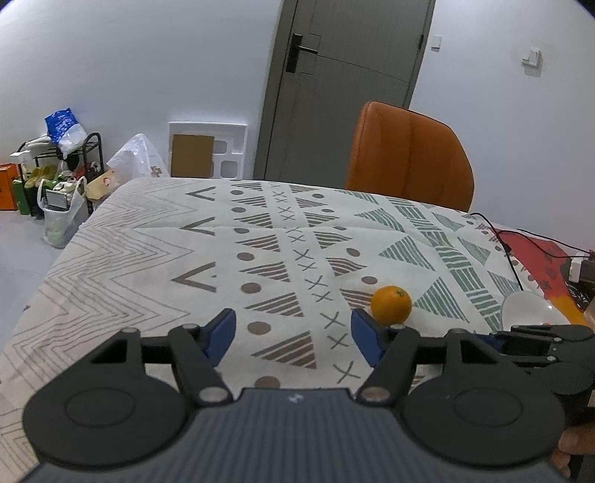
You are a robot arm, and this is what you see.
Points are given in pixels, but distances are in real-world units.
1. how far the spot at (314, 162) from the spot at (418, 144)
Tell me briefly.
Around 99.1cm, point to point.
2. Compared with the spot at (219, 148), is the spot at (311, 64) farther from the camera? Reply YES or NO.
NO
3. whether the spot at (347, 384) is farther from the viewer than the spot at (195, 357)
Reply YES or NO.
YES
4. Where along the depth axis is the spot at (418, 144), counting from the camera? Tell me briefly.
71.7cm.
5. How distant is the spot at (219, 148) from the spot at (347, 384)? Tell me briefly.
Around 153.1cm, point to point.
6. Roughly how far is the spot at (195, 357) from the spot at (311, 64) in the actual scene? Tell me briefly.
Estimated: 159.9cm.
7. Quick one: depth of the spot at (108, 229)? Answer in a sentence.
The camera is 27.1cm from the spot at (108, 229).
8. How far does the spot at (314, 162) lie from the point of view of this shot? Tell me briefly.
Roughly 165.0cm from the viewpoint.
